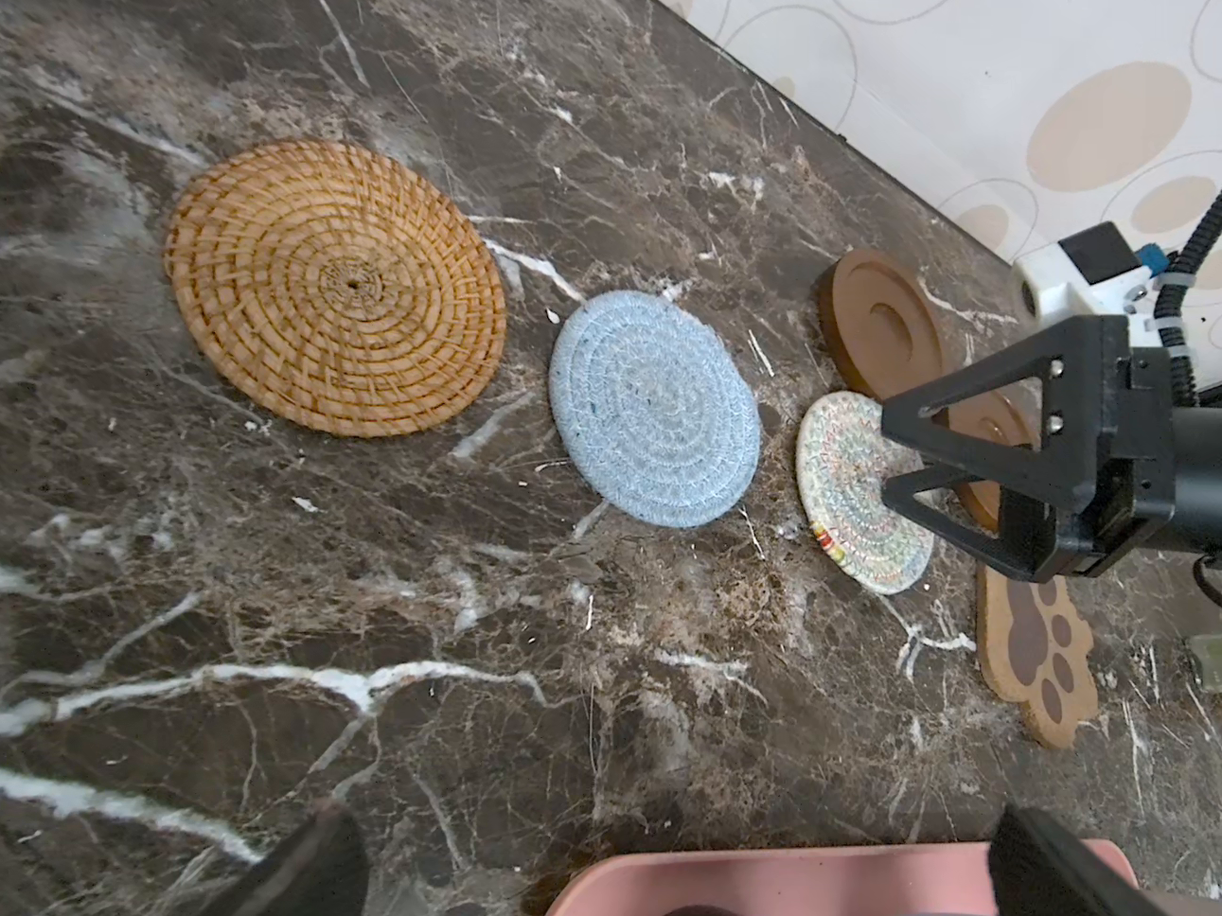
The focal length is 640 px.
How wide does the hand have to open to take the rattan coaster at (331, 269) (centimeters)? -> 10.5cm
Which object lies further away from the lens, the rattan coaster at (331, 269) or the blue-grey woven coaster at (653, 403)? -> The blue-grey woven coaster
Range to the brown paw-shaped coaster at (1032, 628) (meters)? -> 0.404m
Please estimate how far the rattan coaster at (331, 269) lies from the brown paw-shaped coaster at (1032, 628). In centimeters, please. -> 42.0cm
